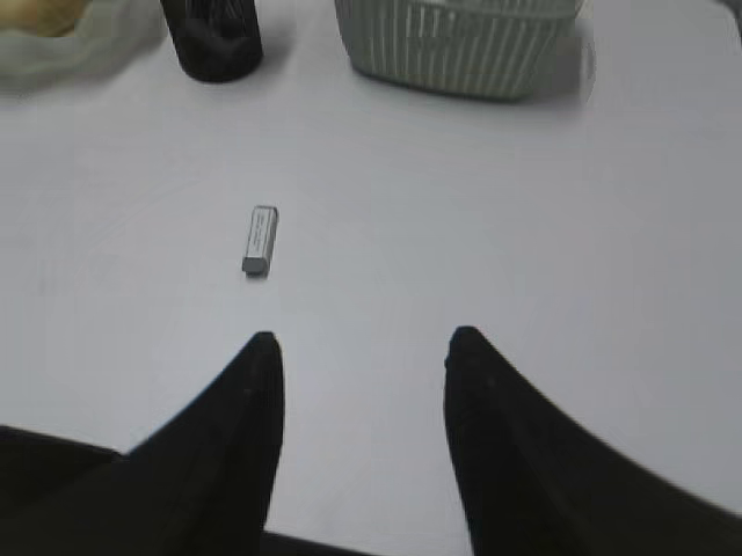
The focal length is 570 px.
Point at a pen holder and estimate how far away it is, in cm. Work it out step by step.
Position in the image: (213, 36)
Endpoints: (173, 41), (261, 41)
Size in pixels = 261 − 173 = 88 px
Physical size ≈ 7.2 cm
Depth = focal length × physical size / size in pixels = 570 × 7.2 / 88 = 46.6 cm
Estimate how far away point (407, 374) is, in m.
0.352
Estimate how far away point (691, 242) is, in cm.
41.0
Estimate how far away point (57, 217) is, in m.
0.414
